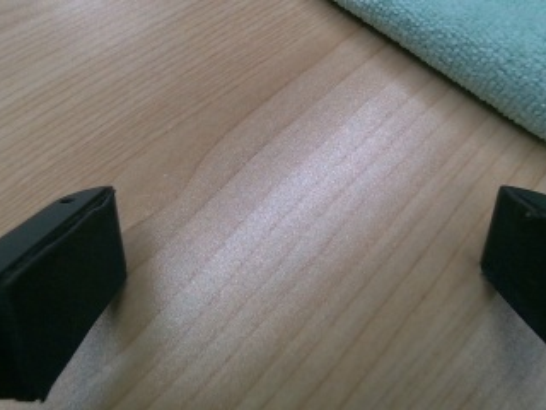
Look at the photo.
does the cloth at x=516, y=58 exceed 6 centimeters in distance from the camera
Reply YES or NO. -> YES
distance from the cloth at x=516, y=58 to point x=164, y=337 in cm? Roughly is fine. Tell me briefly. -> It's about 12 centimeters.
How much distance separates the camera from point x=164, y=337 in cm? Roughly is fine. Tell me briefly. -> That's 9 centimeters.
